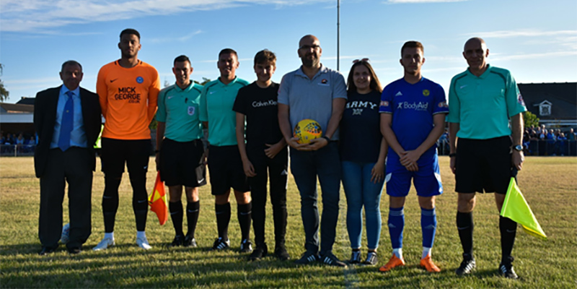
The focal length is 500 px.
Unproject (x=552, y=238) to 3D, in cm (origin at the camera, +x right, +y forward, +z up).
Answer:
(332, 631, -117)

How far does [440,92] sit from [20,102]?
3237 inches

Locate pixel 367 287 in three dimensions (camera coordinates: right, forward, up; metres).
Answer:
(0.67, 4.25, -1.20)

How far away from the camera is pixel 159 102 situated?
19.7 feet

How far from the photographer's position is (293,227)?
713cm

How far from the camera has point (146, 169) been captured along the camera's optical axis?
600 cm

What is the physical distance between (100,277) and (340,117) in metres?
2.70

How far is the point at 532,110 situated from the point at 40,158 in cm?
6093

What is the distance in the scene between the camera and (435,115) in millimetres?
4664

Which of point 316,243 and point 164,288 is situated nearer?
point 164,288

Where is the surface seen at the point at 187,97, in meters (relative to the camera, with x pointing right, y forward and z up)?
(-1.18, 5.85, 0.55)

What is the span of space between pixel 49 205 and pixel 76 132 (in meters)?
0.89

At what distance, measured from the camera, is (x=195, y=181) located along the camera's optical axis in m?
5.86

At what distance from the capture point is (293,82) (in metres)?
5.00

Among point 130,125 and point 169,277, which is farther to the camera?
point 130,125

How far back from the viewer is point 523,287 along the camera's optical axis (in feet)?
13.8

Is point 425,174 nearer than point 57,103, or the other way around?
point 425,174

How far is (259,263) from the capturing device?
505 cm

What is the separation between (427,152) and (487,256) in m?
1.50

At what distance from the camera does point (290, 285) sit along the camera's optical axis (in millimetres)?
4285

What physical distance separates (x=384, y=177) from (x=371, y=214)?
0.39 metres
